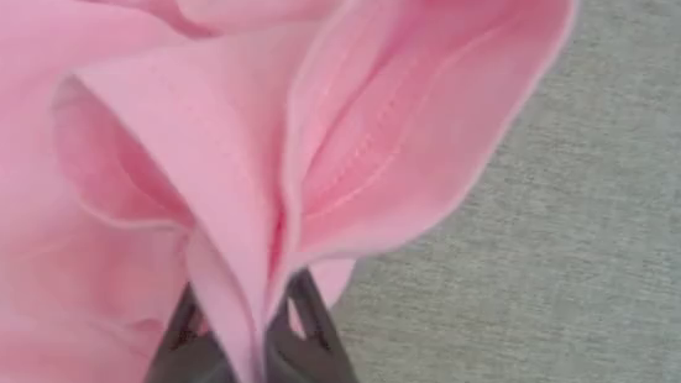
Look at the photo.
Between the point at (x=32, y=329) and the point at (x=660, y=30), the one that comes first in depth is the point at (x=32, y=329).
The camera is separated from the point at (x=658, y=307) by 18.6 centimetres.
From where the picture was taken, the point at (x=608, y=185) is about 17.7 centimetres away.
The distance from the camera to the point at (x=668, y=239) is 18.4 centimetres.
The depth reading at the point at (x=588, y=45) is 17.2 centimetres.
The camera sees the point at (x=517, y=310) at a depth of 17.6 centimetres.
